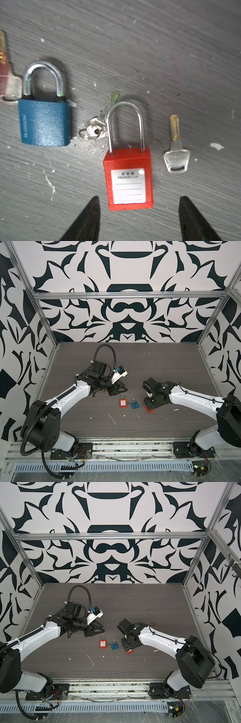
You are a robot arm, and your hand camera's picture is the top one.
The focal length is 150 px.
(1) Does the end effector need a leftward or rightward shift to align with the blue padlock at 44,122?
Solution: Left.
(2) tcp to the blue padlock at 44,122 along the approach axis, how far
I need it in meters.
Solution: 0.041 m.
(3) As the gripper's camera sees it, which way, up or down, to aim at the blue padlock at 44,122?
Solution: Up.
